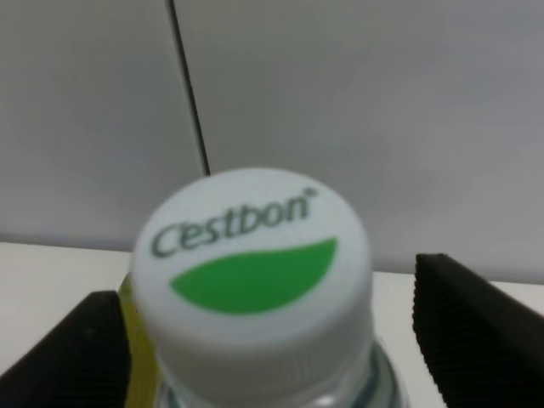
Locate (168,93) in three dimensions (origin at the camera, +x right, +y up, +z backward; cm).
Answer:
(-4.7, 5.3, -24.1)

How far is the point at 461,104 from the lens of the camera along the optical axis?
0.730 feet

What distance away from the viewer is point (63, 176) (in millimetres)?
296

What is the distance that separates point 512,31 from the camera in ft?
0.659

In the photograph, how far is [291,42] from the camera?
0.214 m

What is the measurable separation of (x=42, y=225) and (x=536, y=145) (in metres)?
0.279

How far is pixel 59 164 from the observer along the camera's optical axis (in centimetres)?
29.0

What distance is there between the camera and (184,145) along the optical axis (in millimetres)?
261

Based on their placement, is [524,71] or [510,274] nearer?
[524,71]

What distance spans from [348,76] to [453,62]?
4.3cm

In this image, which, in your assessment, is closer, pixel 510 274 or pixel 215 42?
pixel 215 42

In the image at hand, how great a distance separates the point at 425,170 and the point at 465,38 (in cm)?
6.6

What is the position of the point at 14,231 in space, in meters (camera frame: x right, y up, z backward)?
(-0.163, -0.016, -0.330)

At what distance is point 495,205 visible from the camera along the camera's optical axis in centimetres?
26.0

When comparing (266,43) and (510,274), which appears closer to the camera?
(266,43)

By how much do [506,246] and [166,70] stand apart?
0.197 m

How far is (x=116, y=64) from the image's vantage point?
236 millimetres

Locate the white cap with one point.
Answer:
[254,255]
